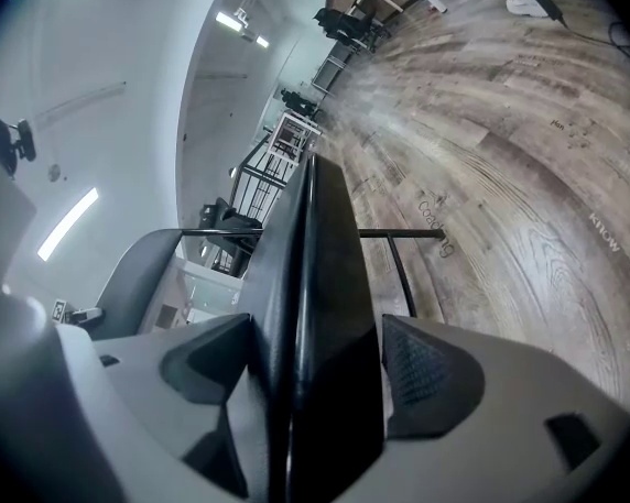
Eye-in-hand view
| d(the point at (212, 222), the point at (171, 152)) (m) | 1.96 |
| the point at (443, 250)/the point at (415, 259) closer to camera | point at (443, 250) |
| the point at (212, 222) camera distance (m) | 1.65 |
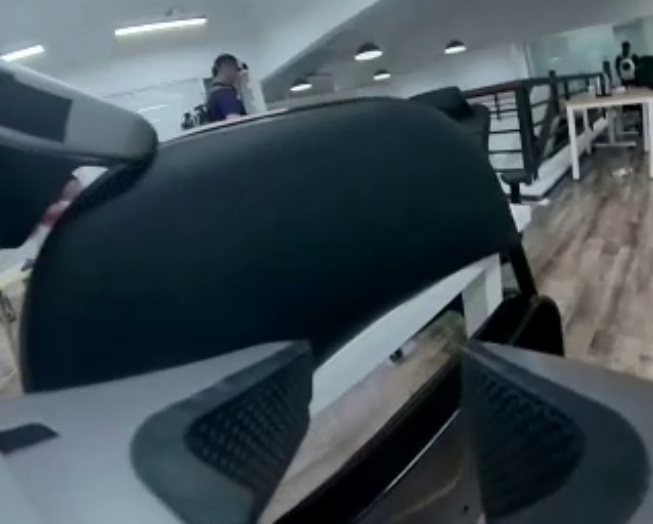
| d(the point at (134, 58), the point at (220, 25)) (m) | 1.63 |
| the point at (134, 58)/the point at (600, 204) closer to camera | point at (600, 204) |
| the point at (200, 87) camera distance (m) | 4.74 |
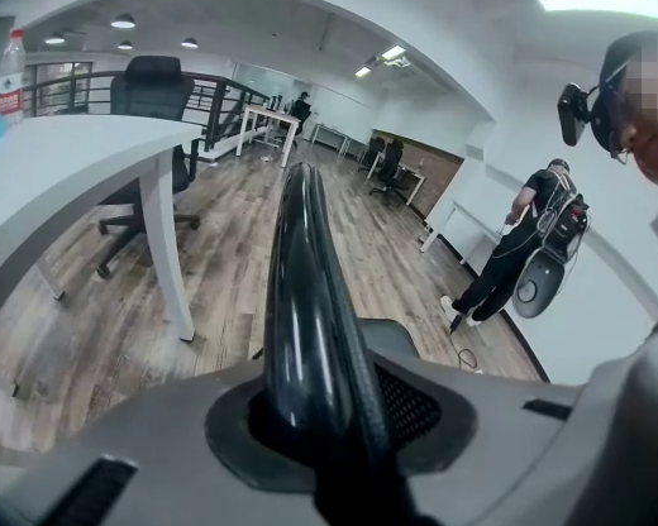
| d(the point at (252, 135), the point at (338, 180)) (m) | 2.19 |
| the point at (252, 135)/the point at (461, 154) closer to camera | point at (461, 154) |
| the point at (353, 147) camera distance (m) | 5.84 |
